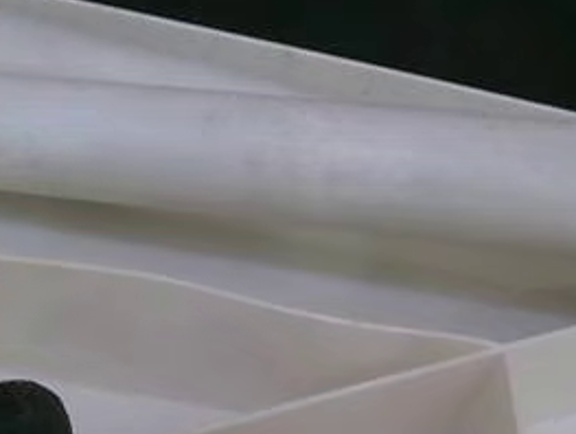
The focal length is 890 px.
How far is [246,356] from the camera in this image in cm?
18.2

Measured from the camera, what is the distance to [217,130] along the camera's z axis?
0.640 ft

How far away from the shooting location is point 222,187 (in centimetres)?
19.6

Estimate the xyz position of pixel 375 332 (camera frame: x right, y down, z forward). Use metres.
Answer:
(0.018, 0.024, 0.180)

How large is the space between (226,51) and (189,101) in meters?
0.040

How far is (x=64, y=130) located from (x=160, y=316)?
5.0cm

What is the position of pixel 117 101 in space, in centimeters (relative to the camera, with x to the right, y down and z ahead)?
(-3.8, -2.5, 19.8)

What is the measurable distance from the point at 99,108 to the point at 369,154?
0.197ft

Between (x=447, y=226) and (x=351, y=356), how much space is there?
38 millimetres

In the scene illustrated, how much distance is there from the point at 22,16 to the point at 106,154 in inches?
2.23

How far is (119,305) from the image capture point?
177 millimetres

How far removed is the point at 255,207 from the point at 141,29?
0.066 m

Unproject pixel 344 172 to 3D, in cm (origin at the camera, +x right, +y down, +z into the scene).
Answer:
(1.2, -0.9, 19.2)

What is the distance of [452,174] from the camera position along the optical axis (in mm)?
193

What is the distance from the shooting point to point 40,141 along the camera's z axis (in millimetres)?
198

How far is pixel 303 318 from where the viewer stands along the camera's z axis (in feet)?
0.600

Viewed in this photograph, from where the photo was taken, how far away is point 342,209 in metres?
0.195

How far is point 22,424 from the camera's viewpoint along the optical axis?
88 millimetres
